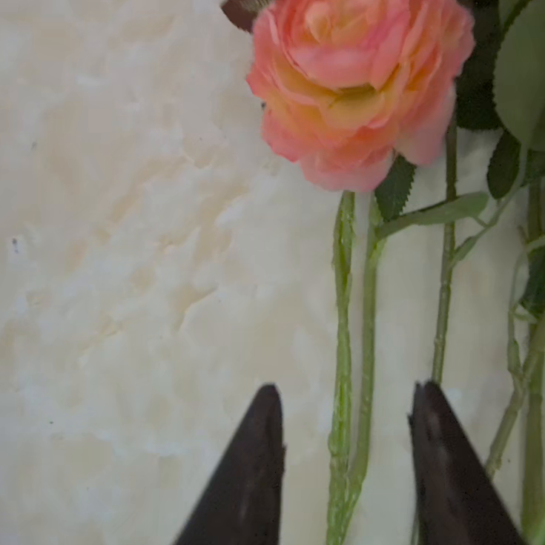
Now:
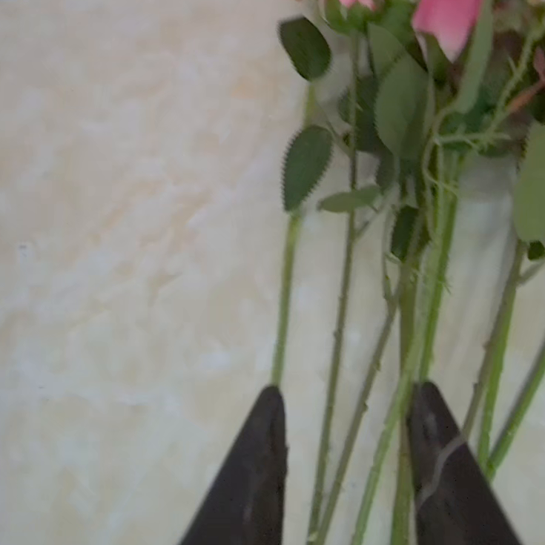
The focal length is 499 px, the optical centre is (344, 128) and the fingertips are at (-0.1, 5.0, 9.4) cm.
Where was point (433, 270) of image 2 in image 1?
out of view
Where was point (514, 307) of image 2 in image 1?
out of view
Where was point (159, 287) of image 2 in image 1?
[185, 305]
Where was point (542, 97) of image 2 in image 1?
out of view
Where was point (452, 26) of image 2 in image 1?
out of view
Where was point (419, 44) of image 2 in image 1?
out of view
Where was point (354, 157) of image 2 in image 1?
[451, 139]
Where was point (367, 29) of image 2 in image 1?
out of view
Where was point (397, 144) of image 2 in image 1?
[527, 128]
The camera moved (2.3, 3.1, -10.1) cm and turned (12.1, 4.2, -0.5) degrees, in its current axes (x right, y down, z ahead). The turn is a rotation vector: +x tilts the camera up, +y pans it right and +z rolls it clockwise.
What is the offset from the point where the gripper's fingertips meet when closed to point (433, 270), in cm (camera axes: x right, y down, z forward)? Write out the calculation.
Match in image 1: out of view, so can't triangulate
Depth ~ 25.7 cm
Right of the camera ~ 4.6 cm
Down from the camera ~ 6.8 cm
Offset = (right, down, depth) - fingertips = (4.6, 6.8, 25.7) - (-0.1, 5.0, 9.4) = (4.7, 1.8, 16.3) cm
Between the fingers? no
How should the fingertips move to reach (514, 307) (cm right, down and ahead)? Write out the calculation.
Match in image 1: out of view, so can't triangulate
Depth ~ 26.2 cm
Right of the camera ~ 8.9 cm
Down from the camera ~ 8.8 cm
Offset = (right, down, depth) - fingertips = (8.9, 8.8, 26.2) - (-0.1, 5.0, 9.4) = (9.0, 3.8, 16.8) cm
Between the fingers? no
